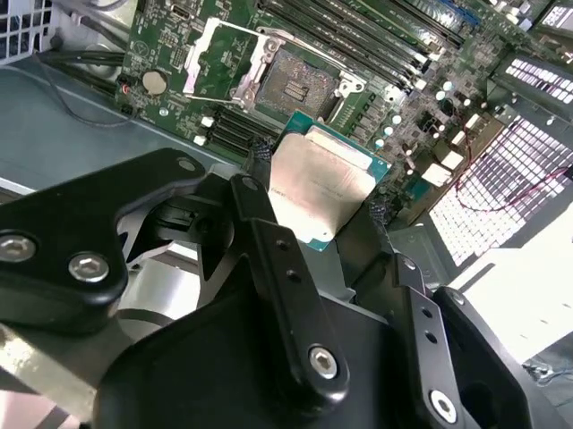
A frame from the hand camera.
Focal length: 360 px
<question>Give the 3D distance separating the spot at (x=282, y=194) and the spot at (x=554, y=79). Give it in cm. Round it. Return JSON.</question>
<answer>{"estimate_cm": 22}</answer>
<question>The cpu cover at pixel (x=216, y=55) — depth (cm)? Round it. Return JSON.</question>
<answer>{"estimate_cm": 30}</answer>
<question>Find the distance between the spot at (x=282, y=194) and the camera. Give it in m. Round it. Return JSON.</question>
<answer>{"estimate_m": 0.15}</answer>
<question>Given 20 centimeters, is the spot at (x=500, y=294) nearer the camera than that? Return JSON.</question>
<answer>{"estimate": false}</answer>
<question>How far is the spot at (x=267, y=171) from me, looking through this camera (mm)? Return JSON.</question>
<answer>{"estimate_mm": 130}</answer>
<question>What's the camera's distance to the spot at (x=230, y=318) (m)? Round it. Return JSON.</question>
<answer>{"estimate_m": 0.07}</answer>
